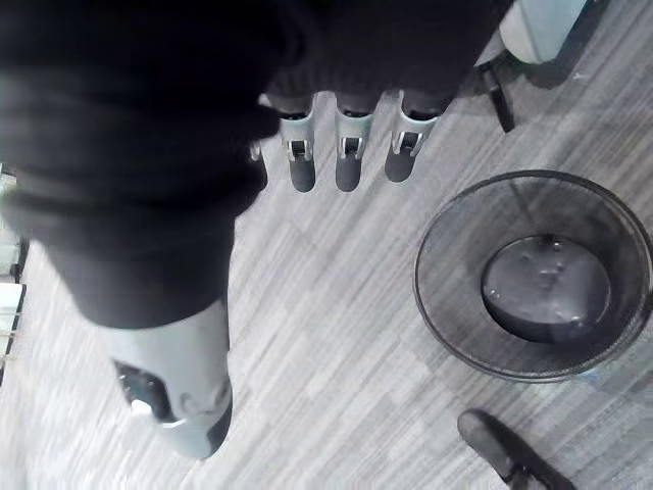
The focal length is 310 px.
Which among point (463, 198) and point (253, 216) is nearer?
point (463, 198)

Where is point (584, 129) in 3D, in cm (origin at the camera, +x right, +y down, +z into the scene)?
(41.5, -19.9, 47.7)

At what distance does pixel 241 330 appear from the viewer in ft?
3.207

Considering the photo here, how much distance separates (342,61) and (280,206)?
0.902 metres

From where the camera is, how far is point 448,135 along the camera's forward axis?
2.043 feet

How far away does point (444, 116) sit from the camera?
632 mm

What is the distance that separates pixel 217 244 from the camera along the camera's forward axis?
5.5 centimetres

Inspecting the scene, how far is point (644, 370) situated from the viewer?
40.1 cm

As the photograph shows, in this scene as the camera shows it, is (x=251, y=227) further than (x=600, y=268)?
Yes

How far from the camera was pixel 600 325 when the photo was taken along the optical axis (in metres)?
0.431

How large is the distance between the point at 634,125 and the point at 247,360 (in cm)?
97.5

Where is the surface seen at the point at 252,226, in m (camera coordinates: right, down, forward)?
(-0.216, -0.103, 1.025)

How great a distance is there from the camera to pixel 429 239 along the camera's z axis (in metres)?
0.385

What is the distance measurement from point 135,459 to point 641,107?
6.059 feet

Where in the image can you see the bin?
(459, 317)

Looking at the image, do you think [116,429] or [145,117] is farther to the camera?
[116,429]

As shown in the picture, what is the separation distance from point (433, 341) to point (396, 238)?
0.725ft

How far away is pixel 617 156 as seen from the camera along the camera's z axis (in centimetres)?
44.5
